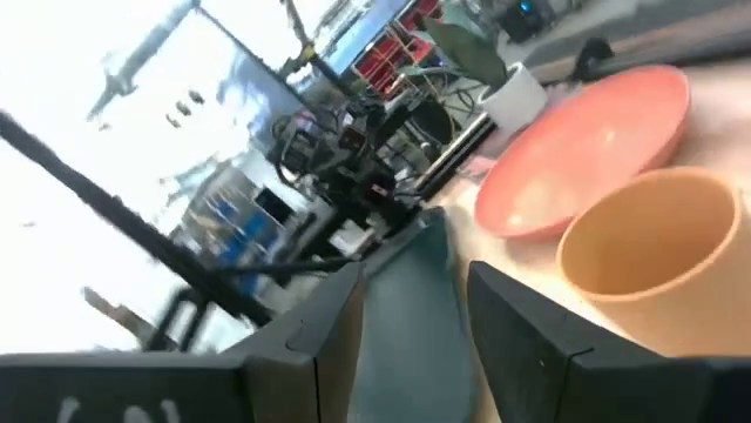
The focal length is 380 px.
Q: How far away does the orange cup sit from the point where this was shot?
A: ~0.212 metres.
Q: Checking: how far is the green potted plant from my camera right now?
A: ~0.638 metres.
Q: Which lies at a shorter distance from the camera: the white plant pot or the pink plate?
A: The pink plate.
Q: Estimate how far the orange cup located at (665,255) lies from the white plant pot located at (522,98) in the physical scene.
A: ~0.487 metres.
